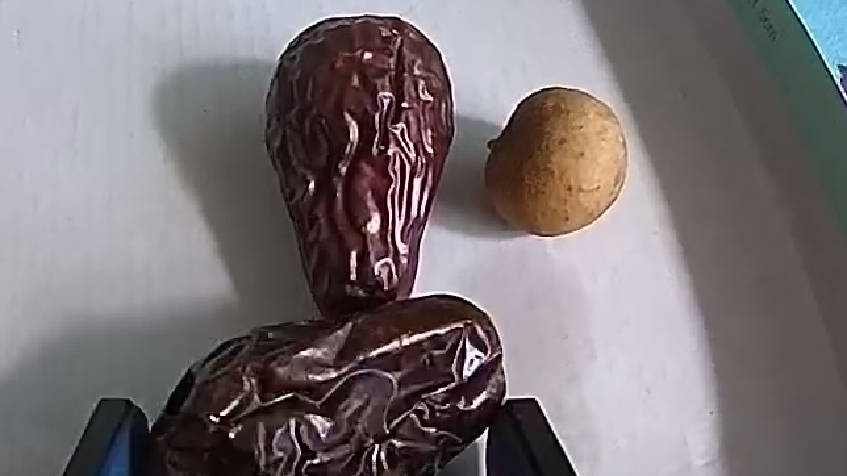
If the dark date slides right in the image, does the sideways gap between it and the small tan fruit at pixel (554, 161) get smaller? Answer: yes
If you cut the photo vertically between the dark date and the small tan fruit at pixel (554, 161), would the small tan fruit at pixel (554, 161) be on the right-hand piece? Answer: yes
